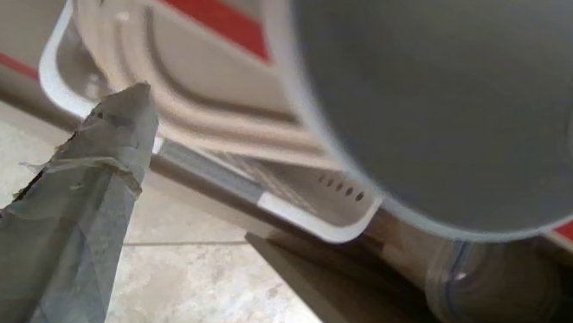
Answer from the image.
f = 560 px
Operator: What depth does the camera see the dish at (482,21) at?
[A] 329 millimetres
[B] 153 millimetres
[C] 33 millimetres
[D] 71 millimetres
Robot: B
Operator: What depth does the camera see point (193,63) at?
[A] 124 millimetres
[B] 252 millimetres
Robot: B
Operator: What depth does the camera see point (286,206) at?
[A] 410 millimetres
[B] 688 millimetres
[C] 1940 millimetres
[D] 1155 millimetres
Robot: A
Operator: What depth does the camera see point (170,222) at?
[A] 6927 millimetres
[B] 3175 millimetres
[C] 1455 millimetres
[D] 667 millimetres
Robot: D
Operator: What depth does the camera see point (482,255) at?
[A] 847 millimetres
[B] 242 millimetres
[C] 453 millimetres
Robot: C
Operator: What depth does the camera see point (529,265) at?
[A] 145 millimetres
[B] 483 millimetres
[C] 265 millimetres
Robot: B
